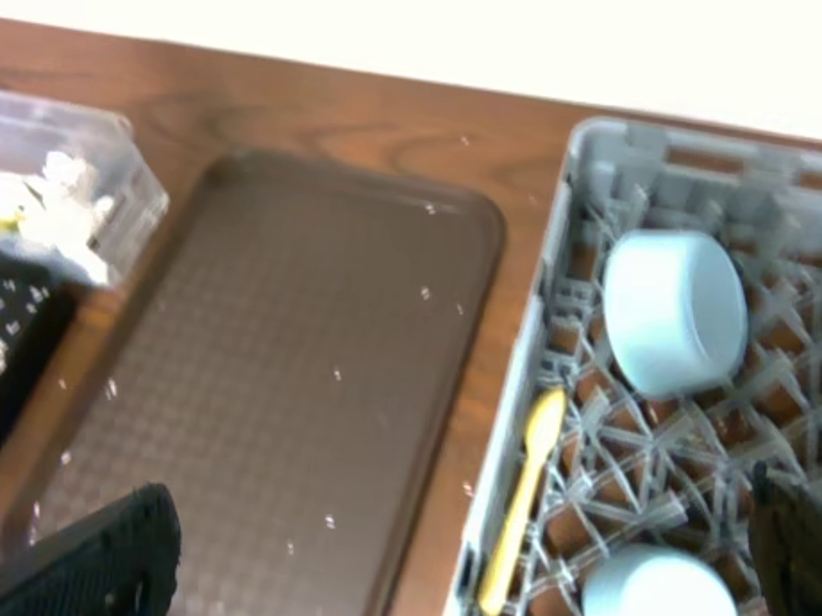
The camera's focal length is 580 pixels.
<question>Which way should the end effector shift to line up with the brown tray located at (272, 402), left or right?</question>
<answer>left</answer>
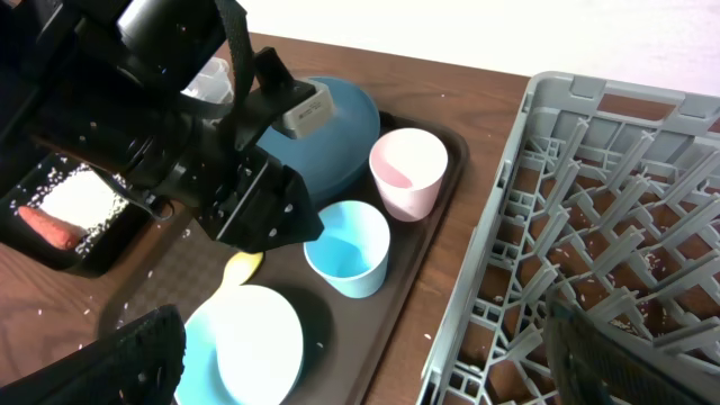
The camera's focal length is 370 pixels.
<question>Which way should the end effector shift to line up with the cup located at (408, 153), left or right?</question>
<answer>right</answer>
